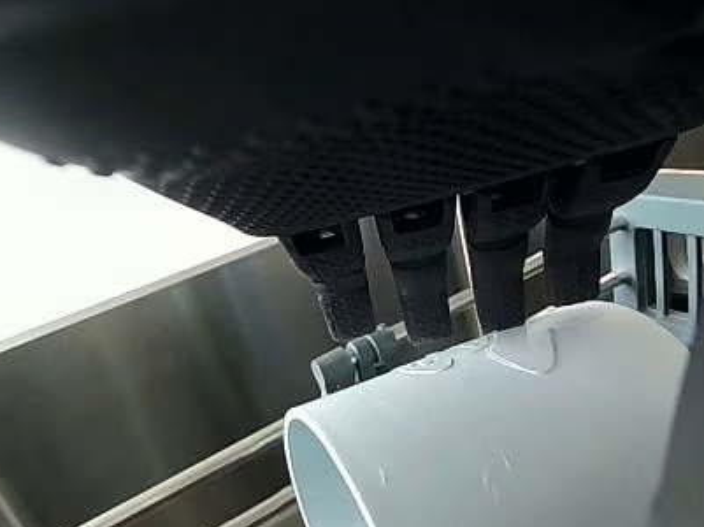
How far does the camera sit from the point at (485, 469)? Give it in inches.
It's about 4in away.
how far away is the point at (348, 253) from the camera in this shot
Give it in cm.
Approximately 13cm.
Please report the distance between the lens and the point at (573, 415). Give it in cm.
Close to 11cm.
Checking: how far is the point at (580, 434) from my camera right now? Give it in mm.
The depth is 103mm.
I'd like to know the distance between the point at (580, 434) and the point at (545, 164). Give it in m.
Best guess: 0.06m.
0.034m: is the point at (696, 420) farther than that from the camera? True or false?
true
